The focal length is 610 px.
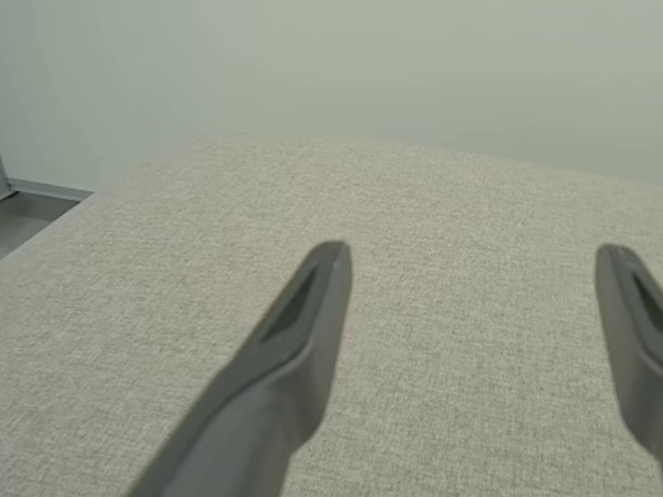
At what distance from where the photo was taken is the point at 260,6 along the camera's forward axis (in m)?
0.754

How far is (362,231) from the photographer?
1.168 ft

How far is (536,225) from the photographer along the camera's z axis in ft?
1.174

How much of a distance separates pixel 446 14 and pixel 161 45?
0.372m

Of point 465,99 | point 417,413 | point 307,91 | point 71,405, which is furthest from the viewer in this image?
point 307,91

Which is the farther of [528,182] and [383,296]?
[528,182]

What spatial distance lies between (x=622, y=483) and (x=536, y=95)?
57.8cm

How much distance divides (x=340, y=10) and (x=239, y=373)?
710mm

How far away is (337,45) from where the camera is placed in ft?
2.460

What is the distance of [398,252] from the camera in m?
0.336

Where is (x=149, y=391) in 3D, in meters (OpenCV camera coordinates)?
(-0.072, 0.058, 0.268)

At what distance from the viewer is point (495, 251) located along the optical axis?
33.4 centimetres

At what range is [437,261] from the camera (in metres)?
0.328

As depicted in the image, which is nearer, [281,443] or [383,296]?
[281,443]

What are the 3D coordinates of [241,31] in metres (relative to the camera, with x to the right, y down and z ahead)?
(-0.108, -0.270, 0.780)

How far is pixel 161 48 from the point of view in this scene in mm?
827

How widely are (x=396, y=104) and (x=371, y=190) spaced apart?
39.7cm

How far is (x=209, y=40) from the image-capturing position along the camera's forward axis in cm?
80.0

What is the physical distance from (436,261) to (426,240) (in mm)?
21

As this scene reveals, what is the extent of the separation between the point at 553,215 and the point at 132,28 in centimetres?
65.3

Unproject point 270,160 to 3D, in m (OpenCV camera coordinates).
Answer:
(-0.042, -0.064, 0.450)

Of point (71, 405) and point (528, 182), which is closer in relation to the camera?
point (71, 405)

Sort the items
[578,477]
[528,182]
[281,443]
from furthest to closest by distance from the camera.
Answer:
[528,182] > [578,477] > [281,443]
